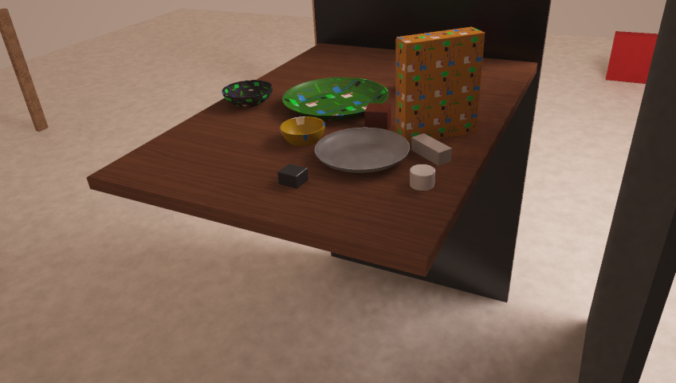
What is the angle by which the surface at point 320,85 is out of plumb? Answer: Around 54°.
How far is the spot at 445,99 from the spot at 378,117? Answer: Around 0.15m.
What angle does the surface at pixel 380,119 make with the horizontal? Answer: Around 90°.
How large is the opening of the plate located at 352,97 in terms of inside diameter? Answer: Around 0.26m.
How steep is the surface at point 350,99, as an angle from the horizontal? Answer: Around 0°.
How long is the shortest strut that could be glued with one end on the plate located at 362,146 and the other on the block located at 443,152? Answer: Around 0.01m.
